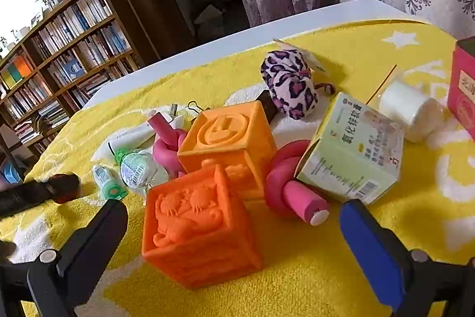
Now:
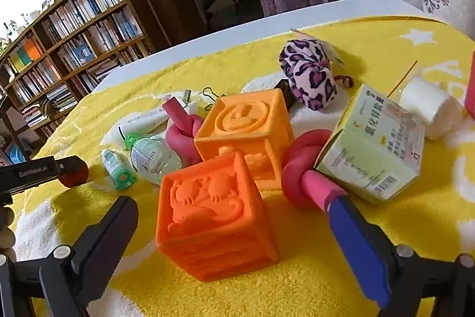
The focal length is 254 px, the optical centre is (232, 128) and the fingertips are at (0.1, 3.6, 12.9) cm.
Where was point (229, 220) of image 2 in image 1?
[210, 230]
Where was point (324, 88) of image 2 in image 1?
[305, 97]
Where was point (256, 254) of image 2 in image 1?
[239, 261]
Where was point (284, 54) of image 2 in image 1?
[265, 66]
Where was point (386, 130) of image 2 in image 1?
[363, 137]
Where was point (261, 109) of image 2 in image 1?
[241, 121]
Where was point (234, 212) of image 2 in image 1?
[215, 222]
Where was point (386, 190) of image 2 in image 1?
[367, 195]
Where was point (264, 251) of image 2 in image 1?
[248, 259]
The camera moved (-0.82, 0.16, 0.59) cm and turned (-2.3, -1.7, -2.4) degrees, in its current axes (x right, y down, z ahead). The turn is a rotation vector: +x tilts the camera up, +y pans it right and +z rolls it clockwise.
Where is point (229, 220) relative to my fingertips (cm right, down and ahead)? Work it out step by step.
Match in image 1: (210, 230)
Lens distortion: too large to triangulate
Depth by eye ≈ 11.1 cm
Right of the camera ≈ -0.2 cm
Down from the camera ≈ 4.2 cm
Offset = (right, down, depth) - fingertips = (-0.2, 4.2, 11.1) - (0.1, 3.6, 12.9) = (-0.3, 0.6, -1.8) cm
Between the fingers? yes
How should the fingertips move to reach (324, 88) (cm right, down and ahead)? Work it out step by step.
Match in image 1: (305, 97)
Lens distortion: small
Without the rotation = (305, 97) rotated by (2.3, 1.7, 2.4) degrees = (315, 90)
Disparity in x = 315 - 324 = -9 px, too small to triangulate
Depth by eye ≈ 20.4 cm
Right of the camera ≈ 7.9 cm
Down from the camera ≈ -3.3 cm
Offset = (right, down, depth) - fingertips = (7.9, -3.3, 20.4) - (0.1, 3.6, 12.9) = (7.8, -6.9, 7.5) cm
Between the fingers? no
